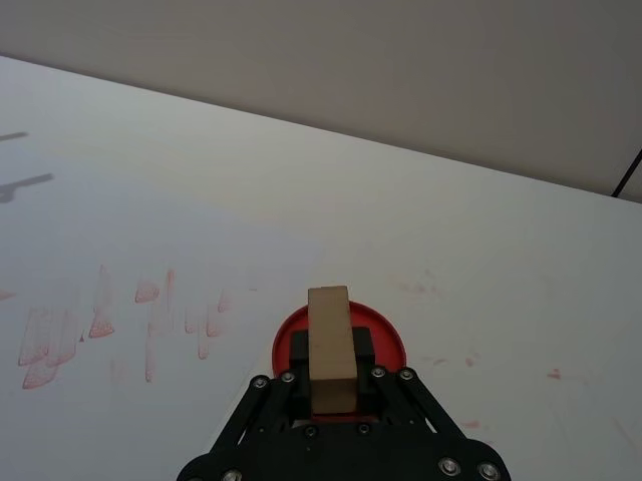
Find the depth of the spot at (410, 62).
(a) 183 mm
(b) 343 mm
b
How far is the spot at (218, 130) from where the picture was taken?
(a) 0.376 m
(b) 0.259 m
a
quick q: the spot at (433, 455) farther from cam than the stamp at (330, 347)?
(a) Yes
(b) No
b
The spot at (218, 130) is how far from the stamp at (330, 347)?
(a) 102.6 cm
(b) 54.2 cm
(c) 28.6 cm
c
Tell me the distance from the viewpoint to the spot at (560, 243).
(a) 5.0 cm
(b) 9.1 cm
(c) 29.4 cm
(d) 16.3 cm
c
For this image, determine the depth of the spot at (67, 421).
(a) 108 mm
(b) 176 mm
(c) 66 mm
b
